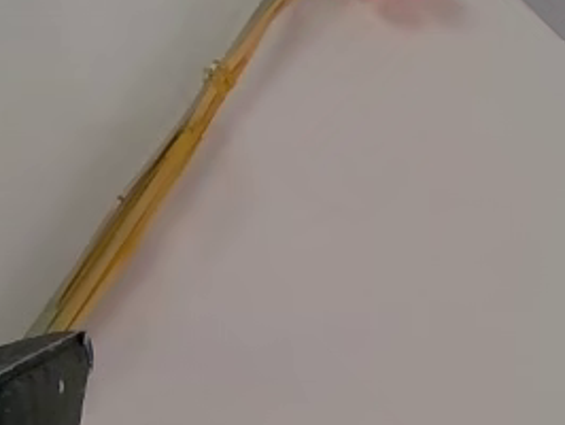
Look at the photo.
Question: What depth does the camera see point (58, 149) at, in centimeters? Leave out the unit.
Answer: 25.4

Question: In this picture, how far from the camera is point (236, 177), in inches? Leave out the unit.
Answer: 10.6

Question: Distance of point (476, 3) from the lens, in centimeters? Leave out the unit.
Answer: 35.9

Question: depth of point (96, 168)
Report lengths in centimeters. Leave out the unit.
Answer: 25.5

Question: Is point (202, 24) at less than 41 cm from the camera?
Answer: Yes

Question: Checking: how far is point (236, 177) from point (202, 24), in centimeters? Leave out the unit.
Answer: 6.3

